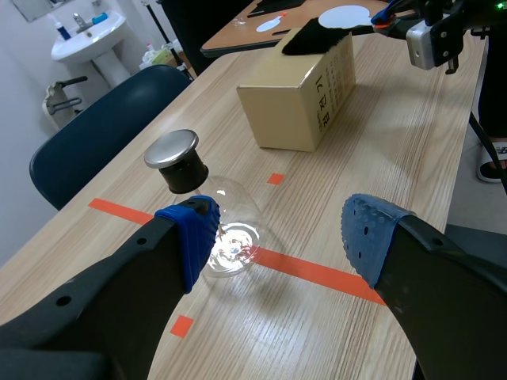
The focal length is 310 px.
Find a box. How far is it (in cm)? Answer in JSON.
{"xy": [293, 96], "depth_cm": 38.2}
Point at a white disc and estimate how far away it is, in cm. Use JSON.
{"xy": [347, 16], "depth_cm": 43.0}
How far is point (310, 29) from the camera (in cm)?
44.7
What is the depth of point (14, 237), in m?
1.700
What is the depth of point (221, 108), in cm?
61.7
